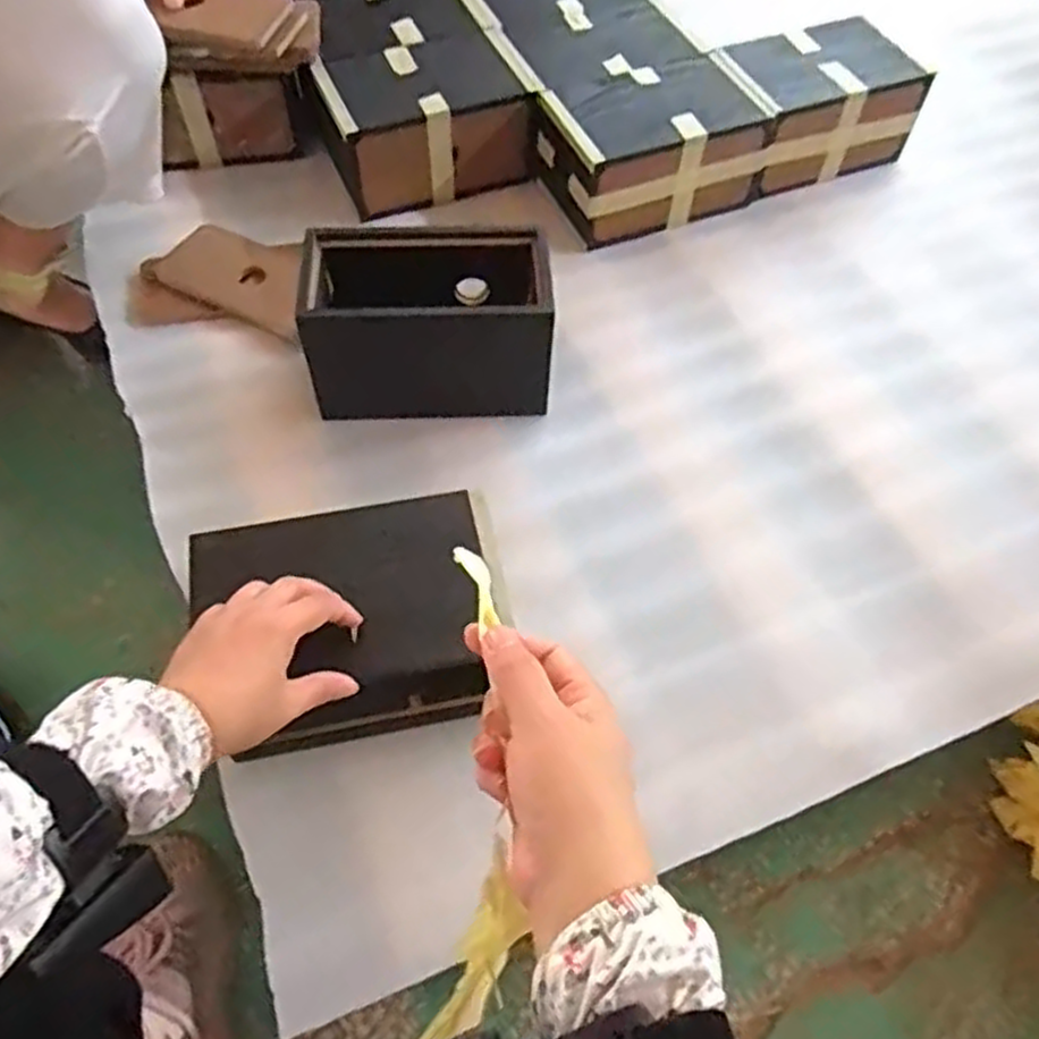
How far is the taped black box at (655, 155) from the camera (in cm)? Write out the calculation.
Endpoints: (541, 180), (765, 114)
Actual size ≈ 26.1 cm
Size in the image = sqrt((765 - 541)^2 + (180 - 114)^2) = 234 px
Focal length ≈ 840 px
Distance from the camera = focal length * actual size / size in the image = 840 * 26.1 / 234 = 93.7 cm
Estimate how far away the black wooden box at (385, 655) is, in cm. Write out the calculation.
Endpoints: (189, 604), (483, 553)
Actual size ≈ 21.8 cm
Size in the image = sqrt((483 - 189)^2 + (604 - 553)^2) = 298 px
Distance from the camera = focal length * actual size / size in the image = 840 * 21.8 / 298 = 61.4 cm
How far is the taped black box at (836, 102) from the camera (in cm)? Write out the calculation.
Endpoints: (760, 196), (932, 75)
Actual size ≈ 25.2 cm
Size in the image = sqrt((932 - 760)^2 + (196 - 75)^2) = 210 px
Distance from the camera = focal length * actual size / size in the image = 840 * 25.2 / 210 = 100.8 cm
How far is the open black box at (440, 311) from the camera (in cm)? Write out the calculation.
Endpoints: (296, 322), (554, 322)
Actual size ≈ 23.8 cm
Size in the image = 554 - 296 = 258 px
Distance from the camera = focal length * actual size / size in the image = 840 * 23.8 / 258 = 77.5 cm
